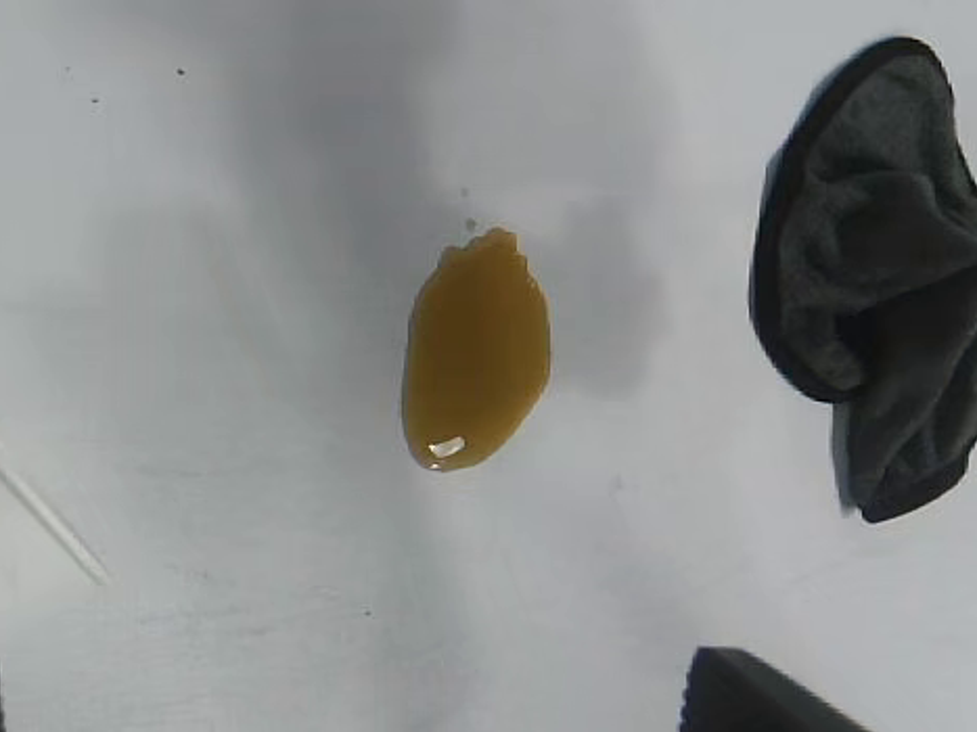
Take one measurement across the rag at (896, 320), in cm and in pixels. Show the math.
Real span ≈ 14.9 cm
Edge pixels: (810, 99), (958, 479)
Span in pixels = √((958 - 810)² + (479 - 99)²) = 408 px
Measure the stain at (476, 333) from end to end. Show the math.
Real span ≈ 6.8 cm
Edge pixels: (476, 237), (476, 465)
Span in pixels = 465 - 237 = 228 px
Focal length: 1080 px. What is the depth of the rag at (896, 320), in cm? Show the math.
Distance = focal length · real span / span in pixels = 1080 · 14.9 / 408 = 39.4 cm
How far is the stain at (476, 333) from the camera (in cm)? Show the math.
Distance = focal length · real span / span in pixels = 1080 · 6.8 / 228 = 32.2 cm
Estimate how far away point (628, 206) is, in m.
0.346
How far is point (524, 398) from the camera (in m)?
0.334
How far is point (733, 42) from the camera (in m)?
0.358
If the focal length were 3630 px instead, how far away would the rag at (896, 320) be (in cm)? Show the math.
Distance = focal length · real span / span in pixels = 3630 · 14.9 / 408 = 132.6 cm
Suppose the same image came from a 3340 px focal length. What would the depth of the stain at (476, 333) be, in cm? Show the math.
Distance = focal length · real span / span in pixels = 3340 · 6.8 / 228 = 99.6 cm
